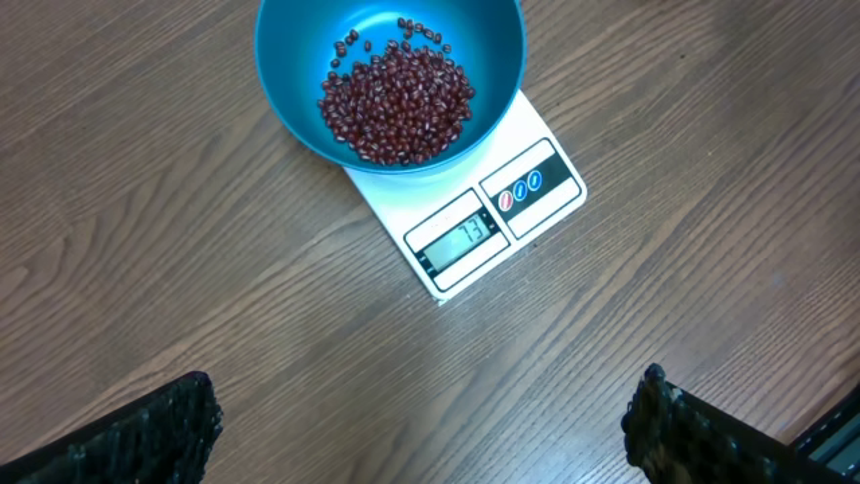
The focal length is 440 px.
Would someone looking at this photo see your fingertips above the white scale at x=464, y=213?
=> Nope
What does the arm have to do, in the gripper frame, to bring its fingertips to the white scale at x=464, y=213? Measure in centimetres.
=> Right: 3 centimeters, down: 6 centimeters and forward: 25 centimeters
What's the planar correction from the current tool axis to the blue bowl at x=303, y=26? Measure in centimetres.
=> Left: 9 centimeters and up: 7 centimeters
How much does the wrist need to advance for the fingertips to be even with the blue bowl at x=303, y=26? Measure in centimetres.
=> 27 centimeters
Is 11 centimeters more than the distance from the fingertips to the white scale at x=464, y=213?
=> Nope
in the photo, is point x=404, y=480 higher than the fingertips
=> Nope
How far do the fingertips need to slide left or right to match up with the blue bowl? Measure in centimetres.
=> Left: 9 centimeters
